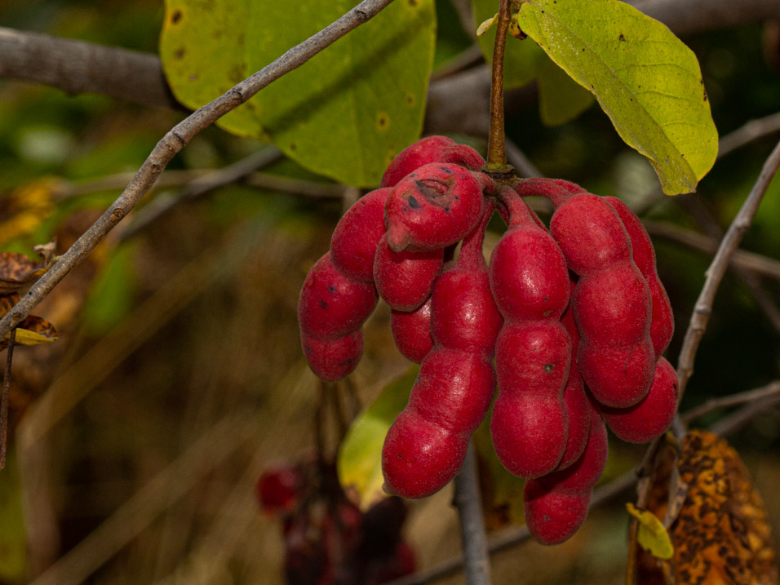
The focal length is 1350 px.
What depth would a depth sensor at the camera report for the red berry segment seen at column 449, row 379? Tell me briefly. -> 180 mm from the camera.
I want to know how far the green leaf seen at column 627, row 73 is from the camera. Tell me briefly. -> Estimated at 192 mm.
Estimate the distance from the camera to the red fruit cluster seen at column 498, row 325. Tell me briefly. -> Close to 184 mm.
